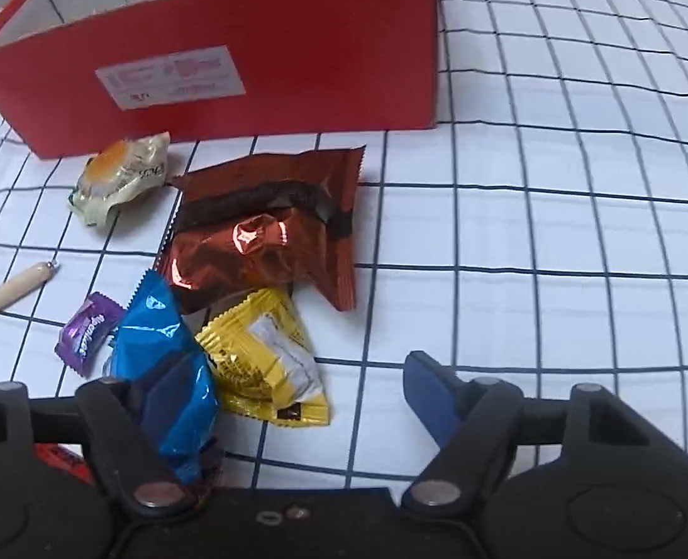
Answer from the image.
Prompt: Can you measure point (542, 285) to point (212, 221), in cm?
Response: About 14.8 cm.

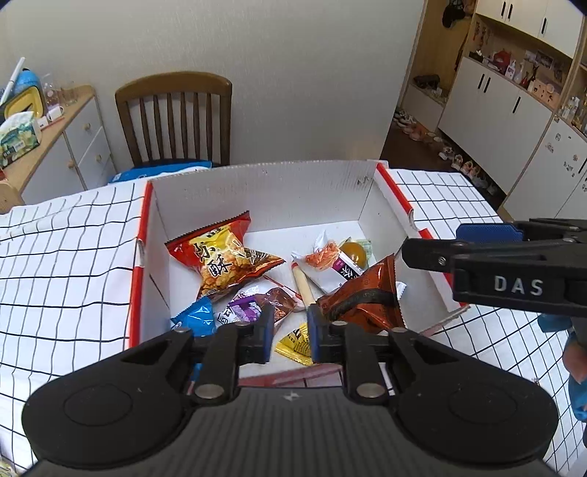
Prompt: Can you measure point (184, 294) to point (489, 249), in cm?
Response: About 29.5 cm.

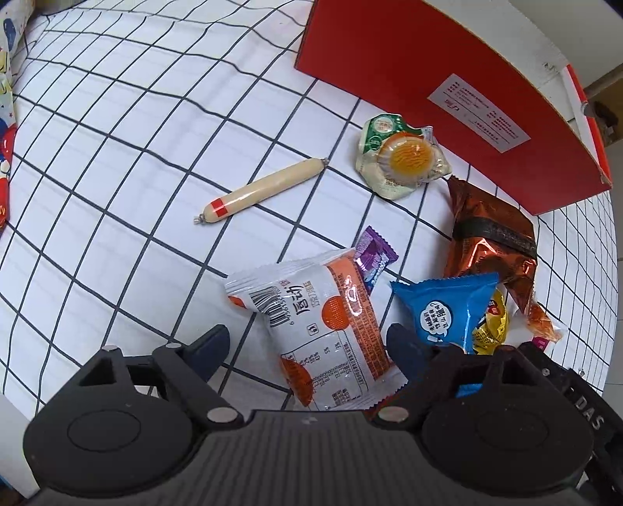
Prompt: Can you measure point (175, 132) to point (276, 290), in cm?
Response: About 12.7 cm.

